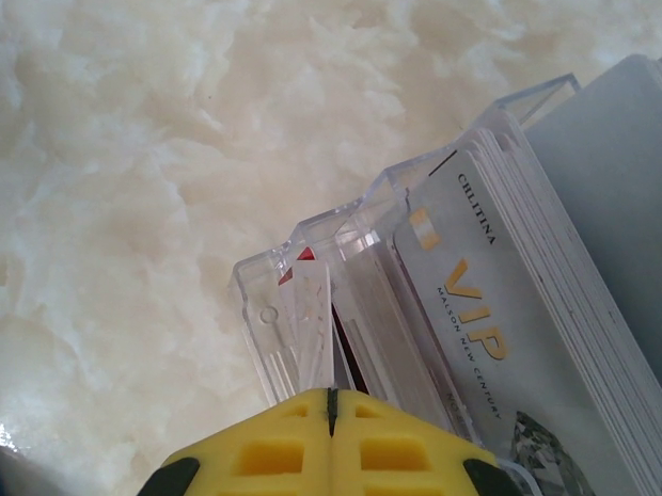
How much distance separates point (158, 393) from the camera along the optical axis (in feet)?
0.537

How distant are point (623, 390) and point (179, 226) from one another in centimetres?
16.3

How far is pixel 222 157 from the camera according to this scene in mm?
193

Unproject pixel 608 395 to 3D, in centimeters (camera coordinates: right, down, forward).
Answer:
(5.6, 3.0, 8.4)

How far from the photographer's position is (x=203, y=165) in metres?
0.190

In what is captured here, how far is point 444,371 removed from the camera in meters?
0.127

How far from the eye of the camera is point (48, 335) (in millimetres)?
164

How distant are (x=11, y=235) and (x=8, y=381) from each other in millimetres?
58

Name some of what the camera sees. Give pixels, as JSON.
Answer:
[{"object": "thin white credit card", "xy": [315, 309]}, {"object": "clear acrylic tray", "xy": [256, 304]}]

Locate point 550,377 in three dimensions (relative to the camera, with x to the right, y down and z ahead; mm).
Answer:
(49, 29, 92)

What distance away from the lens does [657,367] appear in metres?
0.093

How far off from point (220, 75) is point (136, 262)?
9.8cm

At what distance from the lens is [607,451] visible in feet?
0.276

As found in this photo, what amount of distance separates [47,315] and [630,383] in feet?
0.630

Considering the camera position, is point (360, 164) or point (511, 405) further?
point (360, 164)

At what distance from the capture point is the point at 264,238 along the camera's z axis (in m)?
0.185

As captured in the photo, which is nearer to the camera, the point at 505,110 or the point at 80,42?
the point at 505,110
